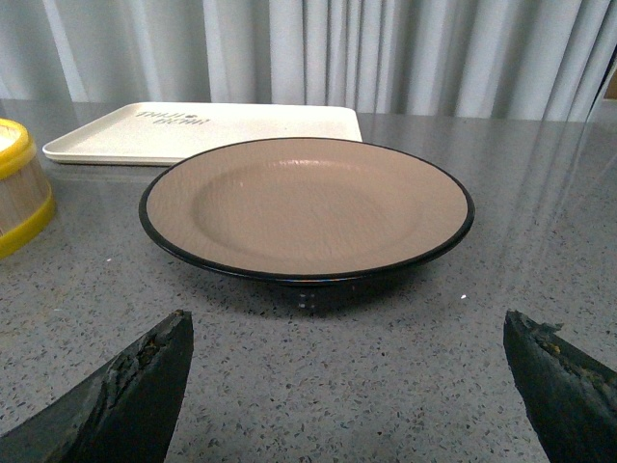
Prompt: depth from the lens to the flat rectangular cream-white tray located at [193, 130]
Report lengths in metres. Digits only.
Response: 0.563

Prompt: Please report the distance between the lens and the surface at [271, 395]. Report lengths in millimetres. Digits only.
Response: 181

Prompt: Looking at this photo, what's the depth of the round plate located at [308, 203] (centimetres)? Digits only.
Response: 31.1

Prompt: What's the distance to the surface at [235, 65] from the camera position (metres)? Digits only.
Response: 0.670

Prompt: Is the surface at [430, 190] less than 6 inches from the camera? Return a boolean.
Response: False

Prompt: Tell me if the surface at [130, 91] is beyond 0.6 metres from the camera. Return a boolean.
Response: True

